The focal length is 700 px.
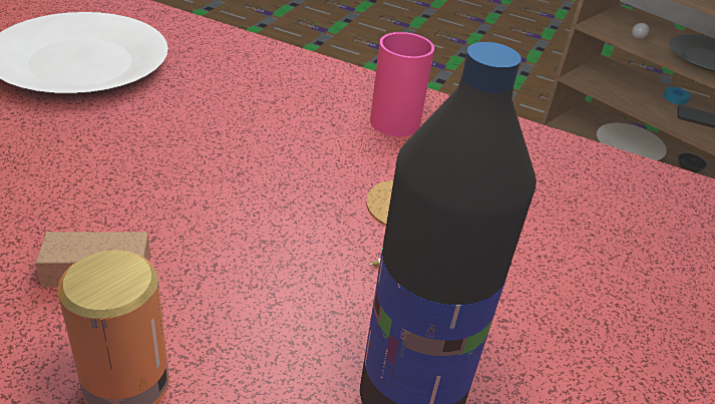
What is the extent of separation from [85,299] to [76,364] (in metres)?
0.071

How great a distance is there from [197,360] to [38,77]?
50.9 cm

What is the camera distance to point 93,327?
471 mm

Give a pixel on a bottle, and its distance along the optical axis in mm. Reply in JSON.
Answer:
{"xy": [447, 250], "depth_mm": 427}

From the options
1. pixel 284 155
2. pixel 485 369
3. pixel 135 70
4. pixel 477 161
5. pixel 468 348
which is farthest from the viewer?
pixel 135 70

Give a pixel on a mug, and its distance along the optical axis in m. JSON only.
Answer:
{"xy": [400, 83], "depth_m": 0.843}

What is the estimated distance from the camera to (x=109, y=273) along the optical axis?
493 mm

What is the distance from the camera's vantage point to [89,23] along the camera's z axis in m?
1.013

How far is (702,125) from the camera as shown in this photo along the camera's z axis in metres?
1.946

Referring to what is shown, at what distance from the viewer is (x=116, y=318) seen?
0.469 m

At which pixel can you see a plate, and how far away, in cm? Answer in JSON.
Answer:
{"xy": [75, 52], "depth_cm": 96.6}

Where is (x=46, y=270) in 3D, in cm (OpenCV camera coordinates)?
(-27.4, 6.0, 62.4)

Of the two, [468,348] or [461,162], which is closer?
[461,162]

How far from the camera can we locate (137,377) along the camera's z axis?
0.514 meters

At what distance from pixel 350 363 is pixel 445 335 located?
154mm

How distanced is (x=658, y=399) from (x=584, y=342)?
0.257 ft

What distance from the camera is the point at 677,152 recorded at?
7.023 feet

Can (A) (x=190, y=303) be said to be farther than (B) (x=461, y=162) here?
Yes

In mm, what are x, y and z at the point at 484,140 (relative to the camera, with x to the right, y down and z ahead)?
(72, -35, 399)

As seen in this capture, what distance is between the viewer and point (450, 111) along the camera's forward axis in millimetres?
406

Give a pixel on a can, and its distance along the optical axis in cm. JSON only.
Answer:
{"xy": [115, 332], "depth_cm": 47.7}
